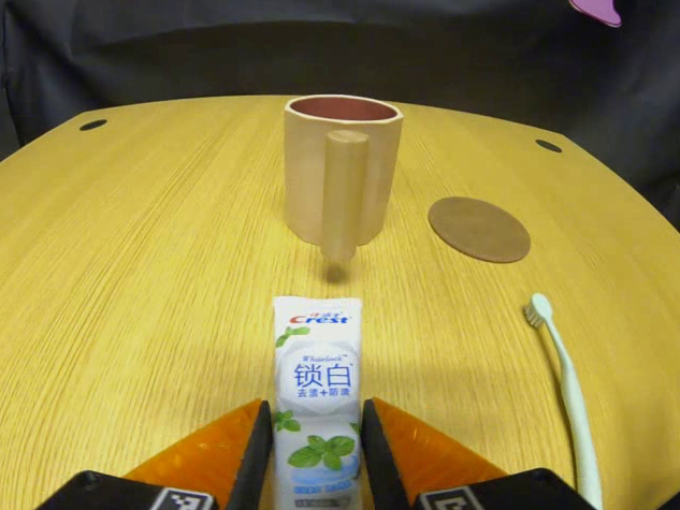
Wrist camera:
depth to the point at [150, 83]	54.4 centimeters
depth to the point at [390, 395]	15.2 centimeters
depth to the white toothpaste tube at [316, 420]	11.9 centimeters
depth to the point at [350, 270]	22.0 centimeters
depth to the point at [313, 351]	13.4 centimeters
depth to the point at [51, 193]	27.4 centimeters
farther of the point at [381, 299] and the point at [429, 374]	the point at [381, 299]
